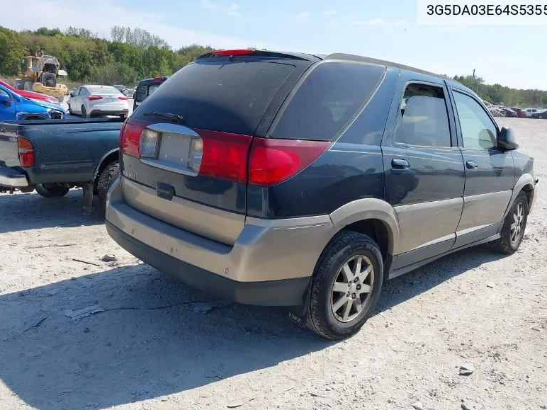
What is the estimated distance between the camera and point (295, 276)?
10.0ft

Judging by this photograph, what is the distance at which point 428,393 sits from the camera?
2.93 metres

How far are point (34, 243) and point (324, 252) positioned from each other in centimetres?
360

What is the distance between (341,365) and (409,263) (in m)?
1.18

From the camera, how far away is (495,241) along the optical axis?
564 centimetres

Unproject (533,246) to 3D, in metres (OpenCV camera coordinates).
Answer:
(3.29, 0.53, 6.15)

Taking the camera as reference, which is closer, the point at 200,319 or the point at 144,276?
the point at 200,319

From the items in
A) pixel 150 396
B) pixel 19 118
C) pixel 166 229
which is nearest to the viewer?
pixel 150 396

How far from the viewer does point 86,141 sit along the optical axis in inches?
238

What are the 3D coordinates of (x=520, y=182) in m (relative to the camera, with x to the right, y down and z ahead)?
(2.74, -0.25, 5.42)

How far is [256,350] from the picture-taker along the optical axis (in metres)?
3.33

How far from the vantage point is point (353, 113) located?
3.41 metres

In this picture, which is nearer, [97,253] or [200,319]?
[200,319]

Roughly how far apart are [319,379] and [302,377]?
0.11m

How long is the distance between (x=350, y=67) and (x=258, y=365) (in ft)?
7.04

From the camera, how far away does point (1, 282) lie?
423 cm

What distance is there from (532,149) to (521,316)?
17.5m

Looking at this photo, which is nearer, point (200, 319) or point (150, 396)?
point (150, 396)

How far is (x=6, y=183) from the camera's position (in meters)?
5.66

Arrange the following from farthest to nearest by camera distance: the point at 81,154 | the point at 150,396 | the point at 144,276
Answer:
1. the point at 81,154
2. the point at 144,276
3. the point at 150,396

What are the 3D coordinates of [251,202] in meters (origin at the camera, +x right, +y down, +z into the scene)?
(-0.13, -0.01, 2.88)

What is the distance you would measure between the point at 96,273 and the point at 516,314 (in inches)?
146

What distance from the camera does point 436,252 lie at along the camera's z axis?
14.0 ft
